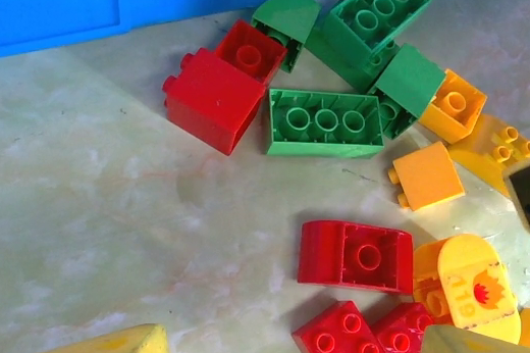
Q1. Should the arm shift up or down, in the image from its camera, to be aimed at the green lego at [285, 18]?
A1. up

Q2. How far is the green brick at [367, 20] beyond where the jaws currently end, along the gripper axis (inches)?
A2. 6.7

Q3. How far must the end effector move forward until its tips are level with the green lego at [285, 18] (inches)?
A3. 6.5

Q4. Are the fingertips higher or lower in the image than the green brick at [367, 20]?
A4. lower

